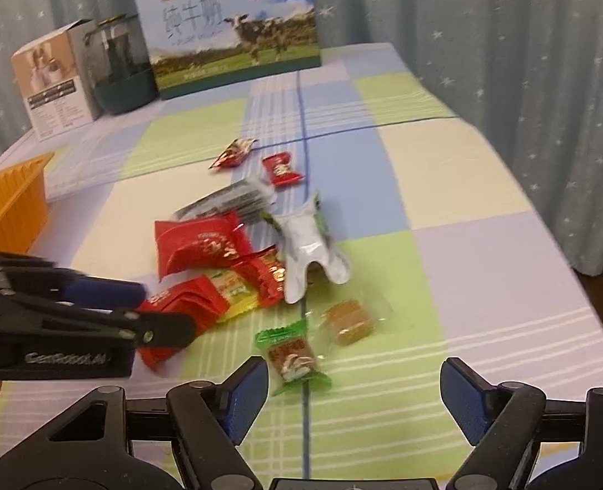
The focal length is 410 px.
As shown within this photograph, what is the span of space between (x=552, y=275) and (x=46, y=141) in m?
0.802

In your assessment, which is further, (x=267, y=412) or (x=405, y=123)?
(x=405, y=123)

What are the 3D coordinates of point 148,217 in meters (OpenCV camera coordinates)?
(-0.142, -0.026, 0.369)

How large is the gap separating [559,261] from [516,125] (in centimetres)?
89.2

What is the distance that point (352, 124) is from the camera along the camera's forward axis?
0.434 meters

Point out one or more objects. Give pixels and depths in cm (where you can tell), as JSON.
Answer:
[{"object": "white box", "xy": [55, 76], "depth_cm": 60.4}, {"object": "clear-wrapped brown candy", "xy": [349, 321]}, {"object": "dark jar", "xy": [121, 65], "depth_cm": 60.9}, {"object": "milk carton box", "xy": [233, 26], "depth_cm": 58.4}, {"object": "green-wrapped candy", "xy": [294, 360], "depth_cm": 20.5}]

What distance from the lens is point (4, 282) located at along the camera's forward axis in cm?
16.7

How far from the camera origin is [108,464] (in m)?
0.058

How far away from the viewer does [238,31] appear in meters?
0.589

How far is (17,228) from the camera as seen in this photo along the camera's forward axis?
0.346m

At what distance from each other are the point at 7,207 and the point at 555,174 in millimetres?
1220

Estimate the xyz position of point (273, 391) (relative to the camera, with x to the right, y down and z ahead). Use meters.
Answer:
(-0.016, 0.076, 0.209)

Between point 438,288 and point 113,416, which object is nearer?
point 113,416

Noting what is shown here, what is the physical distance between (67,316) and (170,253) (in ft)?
0.399

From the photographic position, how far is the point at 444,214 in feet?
0.962

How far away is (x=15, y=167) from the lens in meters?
0.403

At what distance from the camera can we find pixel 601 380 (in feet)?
0.545

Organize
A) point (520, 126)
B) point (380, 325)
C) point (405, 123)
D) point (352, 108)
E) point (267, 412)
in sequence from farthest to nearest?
point (520, 126) → point (352, 108) → point (405, 123) → point (380, 325) → point (267, 412)
